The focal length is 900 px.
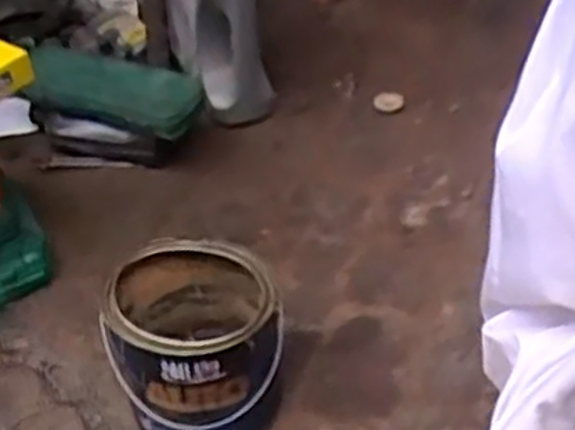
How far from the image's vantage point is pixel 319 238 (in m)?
1.078

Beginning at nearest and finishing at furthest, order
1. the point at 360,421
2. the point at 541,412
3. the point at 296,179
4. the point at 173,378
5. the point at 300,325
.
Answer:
the point at 541,412 → the point at 173,378 → the point at 360,421 → the point at 300,325 → the point at 296,179

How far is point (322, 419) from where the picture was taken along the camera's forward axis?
891mm

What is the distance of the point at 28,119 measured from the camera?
122.1cm

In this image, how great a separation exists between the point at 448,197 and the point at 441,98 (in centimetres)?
20.4

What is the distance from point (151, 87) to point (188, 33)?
0.152 meters

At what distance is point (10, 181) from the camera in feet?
3.730

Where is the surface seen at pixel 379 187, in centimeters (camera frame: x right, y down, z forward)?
(11.5, -3.5, 112.9)

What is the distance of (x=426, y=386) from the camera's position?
916mm

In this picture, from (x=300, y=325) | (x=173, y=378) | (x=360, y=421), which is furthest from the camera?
(x=300, y=325)

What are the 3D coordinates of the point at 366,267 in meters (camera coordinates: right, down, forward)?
(0.092, 0.061, 1.048)

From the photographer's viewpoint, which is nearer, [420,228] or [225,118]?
[420,228]

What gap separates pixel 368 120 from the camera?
1.241 m

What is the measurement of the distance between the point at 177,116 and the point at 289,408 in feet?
1.326

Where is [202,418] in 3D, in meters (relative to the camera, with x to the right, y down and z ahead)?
(-0.077, 0.184, 0.820)

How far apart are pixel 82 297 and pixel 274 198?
258 millimetres

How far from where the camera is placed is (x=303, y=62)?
51.85 inches

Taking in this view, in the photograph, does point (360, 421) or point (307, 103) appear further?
point (307, 103)

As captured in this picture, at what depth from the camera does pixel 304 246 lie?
1.069 metres

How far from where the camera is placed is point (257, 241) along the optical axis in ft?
3.489

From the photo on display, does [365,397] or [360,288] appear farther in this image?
[360,288]

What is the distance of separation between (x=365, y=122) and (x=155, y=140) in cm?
29.2

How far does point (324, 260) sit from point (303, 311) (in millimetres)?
67
